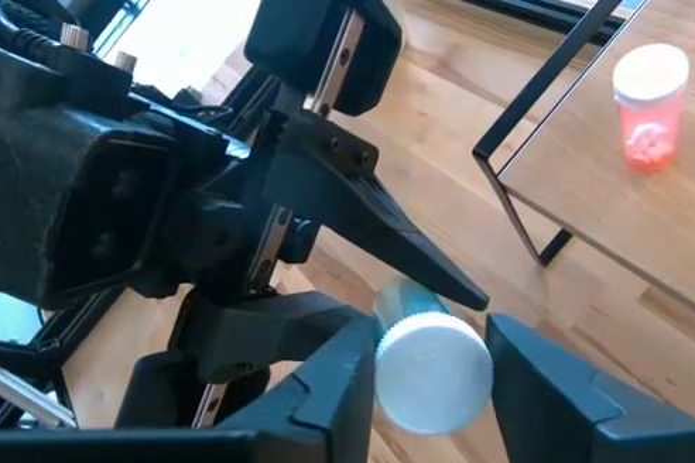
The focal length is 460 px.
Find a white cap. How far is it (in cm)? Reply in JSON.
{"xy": [434, 362], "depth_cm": 9.4}
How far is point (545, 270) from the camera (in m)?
0.39
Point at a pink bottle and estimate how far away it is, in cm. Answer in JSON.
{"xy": [651, 72], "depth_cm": 18.2}
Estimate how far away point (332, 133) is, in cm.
16.5
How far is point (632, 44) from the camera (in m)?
0.26
